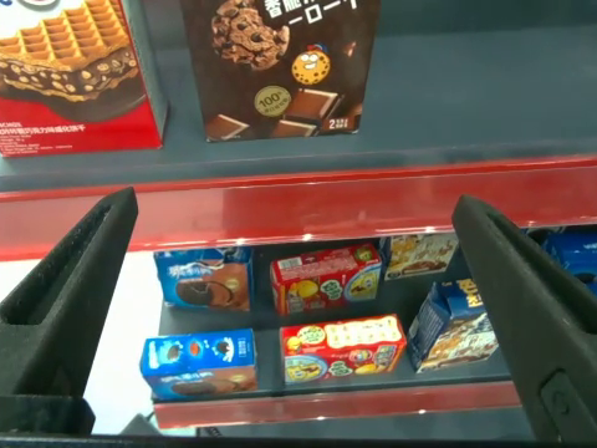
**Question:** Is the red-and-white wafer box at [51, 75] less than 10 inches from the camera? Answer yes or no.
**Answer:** Yes

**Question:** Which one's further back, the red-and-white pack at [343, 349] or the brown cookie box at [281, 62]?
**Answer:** red-and-white pack

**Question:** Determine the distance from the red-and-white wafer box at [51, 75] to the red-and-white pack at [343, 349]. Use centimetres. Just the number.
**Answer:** 42.0

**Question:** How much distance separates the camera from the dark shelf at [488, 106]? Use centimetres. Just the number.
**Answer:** 26.9

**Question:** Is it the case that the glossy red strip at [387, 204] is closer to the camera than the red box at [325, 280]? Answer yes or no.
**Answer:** Yes

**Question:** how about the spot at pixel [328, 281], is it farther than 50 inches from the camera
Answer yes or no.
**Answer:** No

